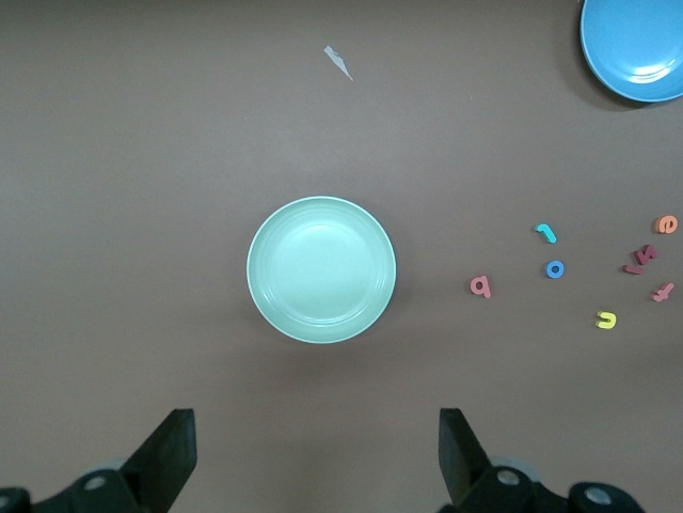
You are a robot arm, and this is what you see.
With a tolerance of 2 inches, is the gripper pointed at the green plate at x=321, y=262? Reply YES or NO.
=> YES
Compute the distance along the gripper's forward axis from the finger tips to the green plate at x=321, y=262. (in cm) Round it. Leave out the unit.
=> 41
